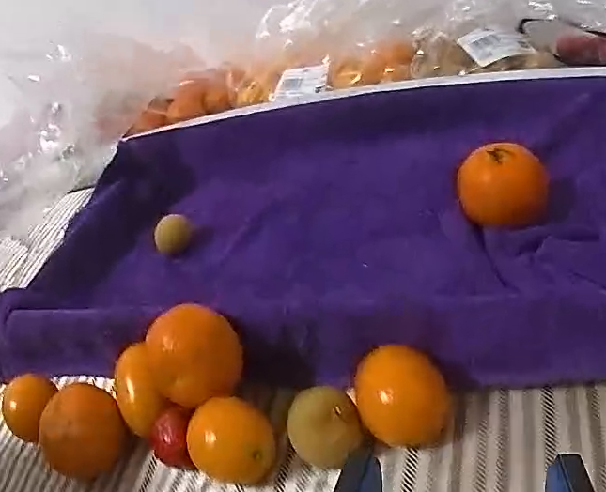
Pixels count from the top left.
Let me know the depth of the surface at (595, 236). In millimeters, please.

About 232 mm

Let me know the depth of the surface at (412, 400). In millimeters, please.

About 180 mm

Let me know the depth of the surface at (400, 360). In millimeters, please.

About 190 mm

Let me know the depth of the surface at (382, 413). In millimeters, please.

About 182 mm

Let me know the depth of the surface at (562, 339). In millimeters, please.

About 176 mm

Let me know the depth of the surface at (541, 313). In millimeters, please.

About 176 mm

